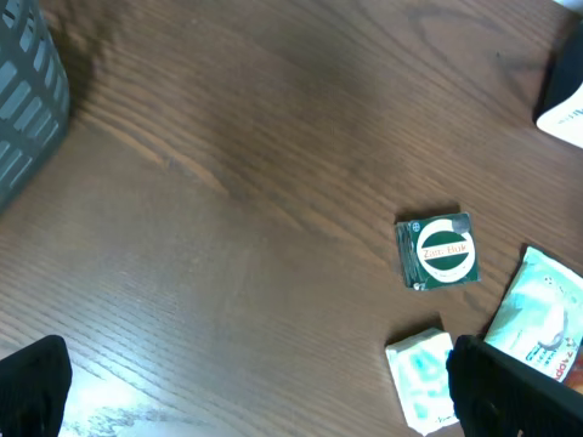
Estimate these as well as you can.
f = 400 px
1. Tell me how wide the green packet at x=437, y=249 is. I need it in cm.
6.4 centimetres
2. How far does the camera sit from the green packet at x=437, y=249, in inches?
13.6 inches
